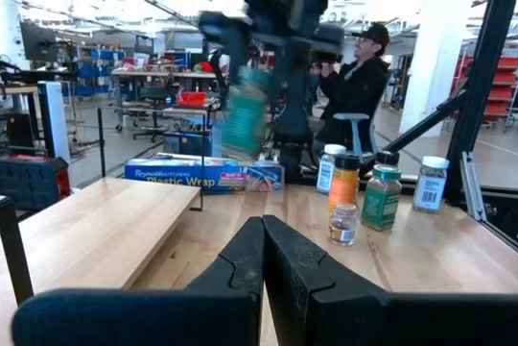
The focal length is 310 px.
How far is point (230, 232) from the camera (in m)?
0.51
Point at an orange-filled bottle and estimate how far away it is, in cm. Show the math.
Pixel: (345, 179)
Opposite edges: (332, 181), (358, 185)
Size in pixels = √((358 − 332)² + (185 − 181)²) = 26 px
Physical size ≈ 5.0 cm
Distance = focal length × physical size ÷ size in pixels = 310 × 5.0 ÷ 26 = 59.6 cm
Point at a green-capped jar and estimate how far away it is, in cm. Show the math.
Pixel: (384, 188)
Opposite edges: (374, 229), (389, 165)
Size in pixels = √((389 − 374)² + (229 − 165)²) = 66 px
Physical size ≈ 11.4 cm
Distance = focal length × physical size ÷ size in pixels = 310 × 11.4 ÷ 66 = 53.5 cm
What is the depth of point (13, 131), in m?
3.09
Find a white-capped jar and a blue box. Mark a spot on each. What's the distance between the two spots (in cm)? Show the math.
White-capped jar: at (321, 187), depth ≈ 69.9 cm
Blue box: at (170, 168), depth ≈ 66.6 cm
Difference across the image ≈ 33.7 cm
Depth difference = 69.9 − 66.6 = 3.3 cm
Total distance = √(difference across the image² + depth difference²) = √(33.7² + 3.3²) = 33.9 cm
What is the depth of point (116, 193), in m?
0.53
